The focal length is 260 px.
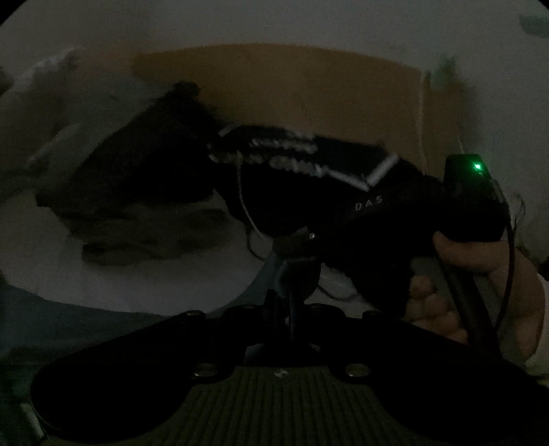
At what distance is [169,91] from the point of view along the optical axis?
0.322 meters

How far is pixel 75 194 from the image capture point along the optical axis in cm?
24.0

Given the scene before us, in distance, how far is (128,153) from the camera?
274 millimetres

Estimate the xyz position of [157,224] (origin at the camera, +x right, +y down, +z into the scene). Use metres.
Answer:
(-0.167, -0.013, 0.318)

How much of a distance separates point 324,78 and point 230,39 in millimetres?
431

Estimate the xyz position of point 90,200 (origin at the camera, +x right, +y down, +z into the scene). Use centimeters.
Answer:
(-23.6, -4.2, 25.1)

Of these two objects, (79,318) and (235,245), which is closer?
(79,318)

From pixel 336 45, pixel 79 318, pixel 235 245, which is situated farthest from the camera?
pixel 336 45

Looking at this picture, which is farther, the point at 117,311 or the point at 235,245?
the point at 235,245

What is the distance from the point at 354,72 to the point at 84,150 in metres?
0.652

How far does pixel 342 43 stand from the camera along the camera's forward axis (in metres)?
0.593

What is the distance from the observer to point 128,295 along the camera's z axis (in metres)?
0.272

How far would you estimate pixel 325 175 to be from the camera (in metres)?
0.398

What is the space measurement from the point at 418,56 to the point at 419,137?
24.2 centimetres

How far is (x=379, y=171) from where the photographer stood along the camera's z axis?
0.400 meters

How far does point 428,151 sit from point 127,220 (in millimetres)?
684

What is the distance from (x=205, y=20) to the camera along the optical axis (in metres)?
0.743
